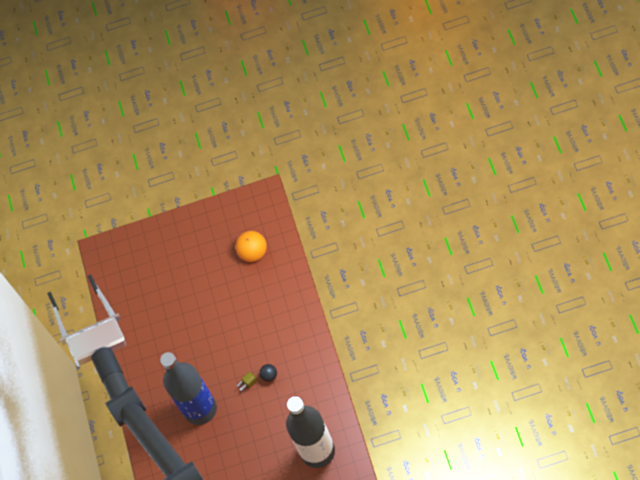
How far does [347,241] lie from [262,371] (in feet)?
3.14

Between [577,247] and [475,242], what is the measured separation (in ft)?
0.91

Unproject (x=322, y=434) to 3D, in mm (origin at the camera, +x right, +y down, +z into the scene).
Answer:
(5, 401, 3125)

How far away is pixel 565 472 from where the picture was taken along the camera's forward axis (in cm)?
384.8

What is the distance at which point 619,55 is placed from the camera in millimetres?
4356

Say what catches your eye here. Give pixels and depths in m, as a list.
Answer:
- ball [268, 372]: 3.333 m

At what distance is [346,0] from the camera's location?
458.3cm

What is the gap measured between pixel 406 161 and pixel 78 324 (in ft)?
3.38

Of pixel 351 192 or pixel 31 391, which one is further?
pixel 351 192

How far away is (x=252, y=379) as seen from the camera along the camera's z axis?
334.5 cm

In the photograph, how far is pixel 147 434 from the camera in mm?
2953

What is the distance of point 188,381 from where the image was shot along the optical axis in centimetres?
316.5

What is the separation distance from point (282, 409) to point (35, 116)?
1.64 meters

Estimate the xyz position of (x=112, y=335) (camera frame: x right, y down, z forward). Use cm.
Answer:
(-42.9, 19.7, 313.6)

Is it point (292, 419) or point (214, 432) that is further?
point (214, 432)

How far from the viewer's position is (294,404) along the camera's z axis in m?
3.01

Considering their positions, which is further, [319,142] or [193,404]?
[319,142]

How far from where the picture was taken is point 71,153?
4.49 metres
